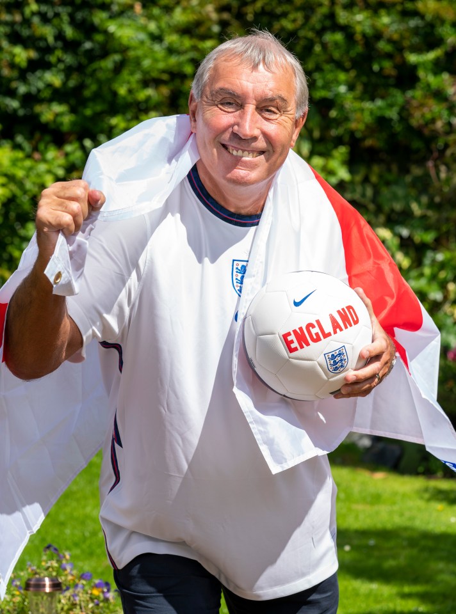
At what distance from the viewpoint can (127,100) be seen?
834 centimetres

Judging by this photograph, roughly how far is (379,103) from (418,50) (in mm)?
705

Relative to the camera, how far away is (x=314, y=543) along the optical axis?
8.22 ft

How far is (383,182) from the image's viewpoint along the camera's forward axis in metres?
8.97

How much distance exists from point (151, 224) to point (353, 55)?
6967mm

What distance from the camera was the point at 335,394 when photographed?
7.87ft

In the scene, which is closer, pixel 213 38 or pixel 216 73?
pixel 216 73

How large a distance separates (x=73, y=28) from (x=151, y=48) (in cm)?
79

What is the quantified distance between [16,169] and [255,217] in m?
5.74

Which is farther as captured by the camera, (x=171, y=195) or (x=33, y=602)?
(x=33, y=602)

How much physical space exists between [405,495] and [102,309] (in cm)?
528

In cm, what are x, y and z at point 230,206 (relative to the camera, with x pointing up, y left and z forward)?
(29, -1, 244)

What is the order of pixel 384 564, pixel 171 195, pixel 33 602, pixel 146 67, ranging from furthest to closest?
pixel 146 67 > pixel 384 564 > pixel 33 602 > pixel 171 195

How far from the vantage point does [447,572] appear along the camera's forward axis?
524cm

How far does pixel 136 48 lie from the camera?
8.28m

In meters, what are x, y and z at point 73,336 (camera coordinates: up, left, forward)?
(-0.07, 0.39, 2.09)

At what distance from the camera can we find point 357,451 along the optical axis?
27.3ft

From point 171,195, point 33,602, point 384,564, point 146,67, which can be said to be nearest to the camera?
point 171,195

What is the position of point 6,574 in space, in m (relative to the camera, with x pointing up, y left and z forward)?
(-0.80, 0.66, 2.48)

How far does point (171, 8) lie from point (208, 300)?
7.09m

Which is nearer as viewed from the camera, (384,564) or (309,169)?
(309,169)

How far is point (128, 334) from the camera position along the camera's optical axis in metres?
2.30

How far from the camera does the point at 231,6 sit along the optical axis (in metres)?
8.72
